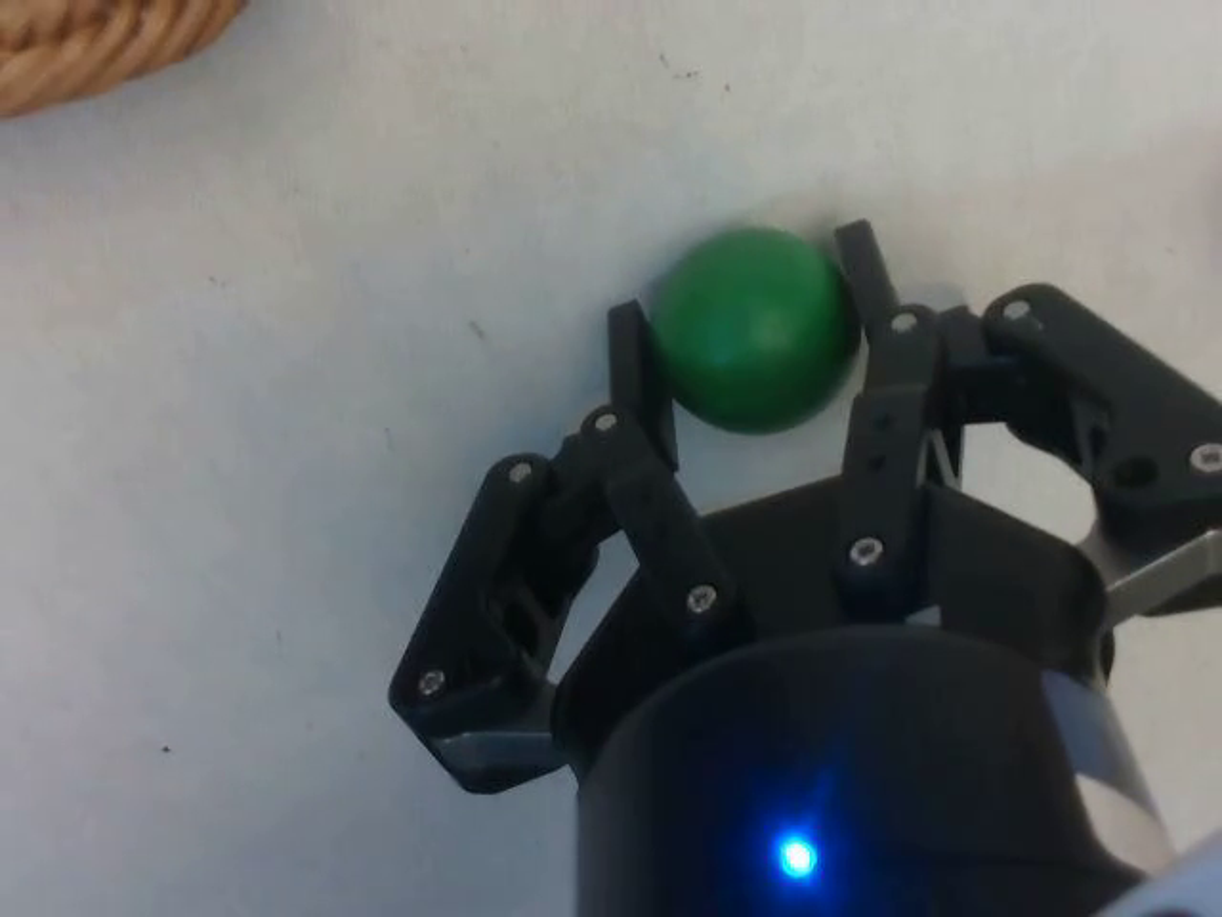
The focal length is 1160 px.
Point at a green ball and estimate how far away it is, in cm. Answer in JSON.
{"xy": [749, 329], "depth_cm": 22.2}
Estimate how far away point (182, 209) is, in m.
0.244
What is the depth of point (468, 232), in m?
0.251
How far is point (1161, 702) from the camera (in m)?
0.353
